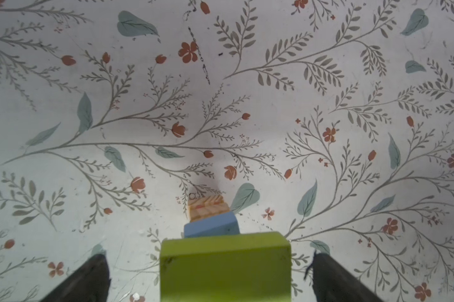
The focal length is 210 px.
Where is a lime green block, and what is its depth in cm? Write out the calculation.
Position in the image: (227, 275)
Edges: (160, 283), (290, 272)
Span in the image = sqrt((290 - 160)^2 + (283 - 272)^2) = 130 px
Physical span: about 5.6 cm
Distance from the camera = focal length * physical span / span in the image = 210 * 5.6 / 130 = 9.0 cm
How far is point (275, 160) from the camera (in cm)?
19.0
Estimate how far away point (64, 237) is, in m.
0.170
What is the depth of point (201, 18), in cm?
17.7
